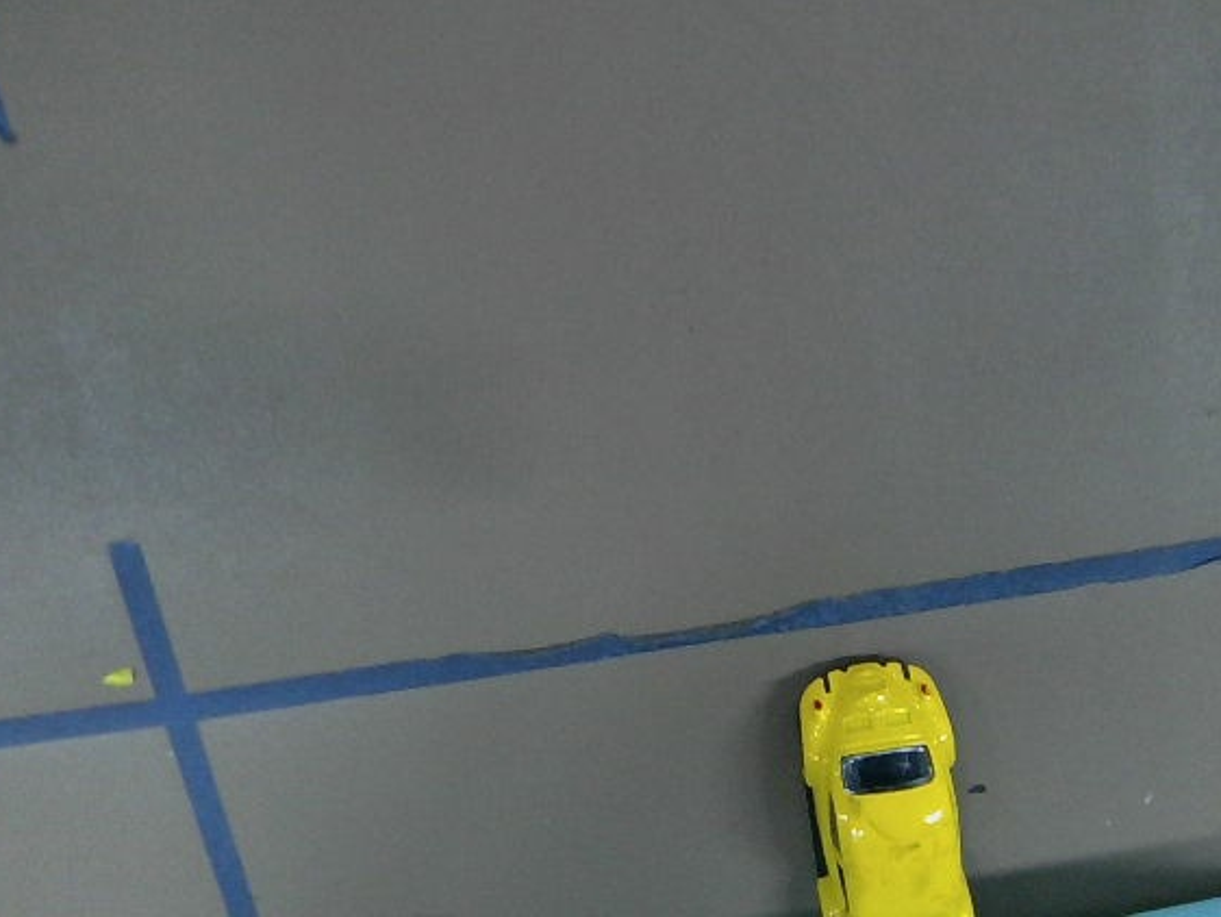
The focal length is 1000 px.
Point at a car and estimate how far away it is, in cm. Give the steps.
Pixel: (874, 720)
Endpoints: (806, 799), (953, 784)
Span in the image = √((953 − 806)² + (799 − 784)²) = 148 px
Real span ≈ 4.5 cm
Distance from the camera = focal length × real span ÷ span in the image = 1000 × 4.5 ÷ 148 = 30.4 cm
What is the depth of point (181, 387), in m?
0.298
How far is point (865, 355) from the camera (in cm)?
29.8
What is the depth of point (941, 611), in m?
0.317
